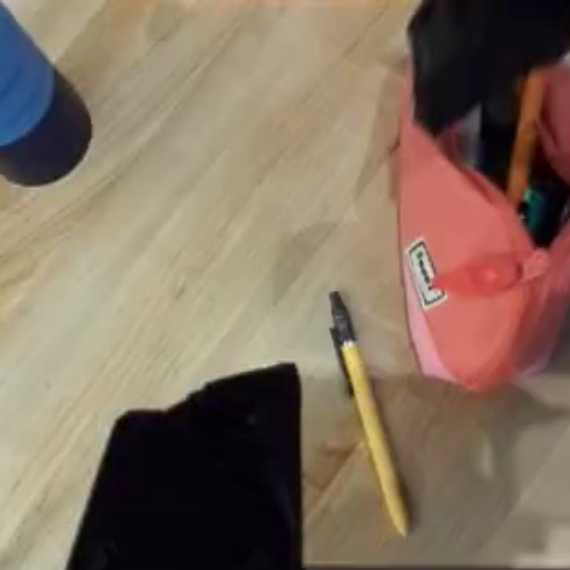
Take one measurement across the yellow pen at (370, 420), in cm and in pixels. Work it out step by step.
Physical size ≈ 14.7 cm
Endpoints: (331, 294), (406, 534)
Apparent size = √((406 - 331)² + (534 - 294)²) = 251 px
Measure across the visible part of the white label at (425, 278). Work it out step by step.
Physical size ≈ 3.7 cm
Endpoints: (412, 244), (435, 305)
Apparent size = √((435 - 412)² + (305 - 244)²) = 65 px
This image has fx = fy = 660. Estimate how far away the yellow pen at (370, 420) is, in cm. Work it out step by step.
Distance from the camera = focal length · physical size / apparent size = 660 · 14.7 / 251 = 38.7 cm
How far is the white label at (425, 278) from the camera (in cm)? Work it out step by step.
Distance from the camera = focal length · physical size / apparent size = 660 · 3.7 / 65 = 37.6 cm
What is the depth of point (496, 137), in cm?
35.3
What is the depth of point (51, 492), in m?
0.406
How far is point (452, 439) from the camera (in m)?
0.390
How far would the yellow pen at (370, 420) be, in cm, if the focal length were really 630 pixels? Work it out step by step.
Distance from the camera = focal length · physical size / apparent size = 630 · 14.7 / 251 = 36.9 cm
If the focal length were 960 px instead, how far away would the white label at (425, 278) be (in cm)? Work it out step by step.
Distance from the camera = focal length · physical size / apparent size = 960 · 3.7 / 65 = 54.6 cm
